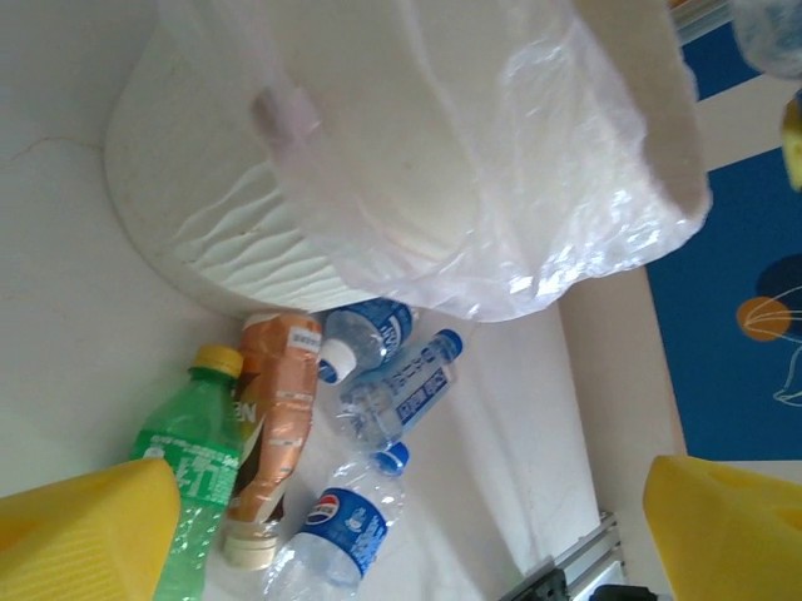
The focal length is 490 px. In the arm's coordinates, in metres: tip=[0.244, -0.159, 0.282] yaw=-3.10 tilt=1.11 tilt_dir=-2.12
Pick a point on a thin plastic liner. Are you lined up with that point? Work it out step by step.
Thin plastic liner: at (501, 188)
Going straight down, the gripper lands at: (38, 497)
Error right in the image ≈ 0.047 m
Error up in the image ≈ 0.091 m
Image right, in the arm's axes = (cos(yaw), sin(yaw)) = (cos(-3.10), sin(-3.10)) = (-0.999, -0.042)
Image up, in the arm's axes = (-sin(yaw), cos(yaw)) = (0.042, -0.999)
Move = error right × image right + error up × image up = 0.047 × (-0.999, -0.042) + 0.091 × (0.042, -0.999) = (-0.043, -0.093) m
Target = tip + move = (0.244, -0.159) + (-0.043, -0.093) = (0.201, -0.252) m
Length of the move = √((-0.043)² + (-0.093)²) = 0.102 m
Lined up (within 0.02 m)? 0.102 ≥ 0.02, so no
